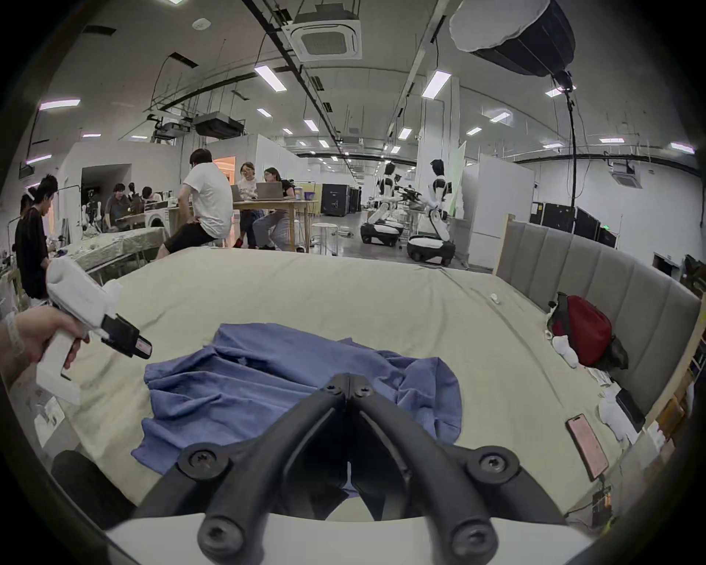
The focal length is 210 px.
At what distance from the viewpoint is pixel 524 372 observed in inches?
14.19

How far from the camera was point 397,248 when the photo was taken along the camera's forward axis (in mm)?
3661

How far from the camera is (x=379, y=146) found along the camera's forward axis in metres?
7.196

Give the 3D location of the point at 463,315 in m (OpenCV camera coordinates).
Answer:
(0.357, 0.106, 0.610)

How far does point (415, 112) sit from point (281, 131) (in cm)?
499.9

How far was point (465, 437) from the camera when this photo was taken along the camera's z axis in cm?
24.0

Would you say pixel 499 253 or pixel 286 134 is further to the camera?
pixel 286 134

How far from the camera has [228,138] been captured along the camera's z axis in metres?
5.225

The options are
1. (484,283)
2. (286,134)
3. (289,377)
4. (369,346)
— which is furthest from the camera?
(286,134)

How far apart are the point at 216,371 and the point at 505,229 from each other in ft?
4.606

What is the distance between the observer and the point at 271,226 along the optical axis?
255.9 centimetres

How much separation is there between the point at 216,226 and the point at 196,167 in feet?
1.737

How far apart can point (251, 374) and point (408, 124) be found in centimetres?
770.2

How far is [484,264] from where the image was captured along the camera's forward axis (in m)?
2.818

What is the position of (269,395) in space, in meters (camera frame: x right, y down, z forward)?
(-0.136, 0.184, 0.292)

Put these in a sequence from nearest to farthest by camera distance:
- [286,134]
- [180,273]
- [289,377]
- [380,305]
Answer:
1. [289,377]
2. [380,305]
3. [180,273]
4. [286,134]

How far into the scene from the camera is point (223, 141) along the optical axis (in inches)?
207.34

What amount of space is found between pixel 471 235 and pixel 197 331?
3.268m

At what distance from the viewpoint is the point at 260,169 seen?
19.171ft

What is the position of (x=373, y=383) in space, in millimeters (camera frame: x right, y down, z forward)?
(35, 172, 332)

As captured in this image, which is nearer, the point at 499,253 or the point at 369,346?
the point at 369,346

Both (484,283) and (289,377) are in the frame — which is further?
(484,283)

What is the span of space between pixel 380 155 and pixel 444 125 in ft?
11.043
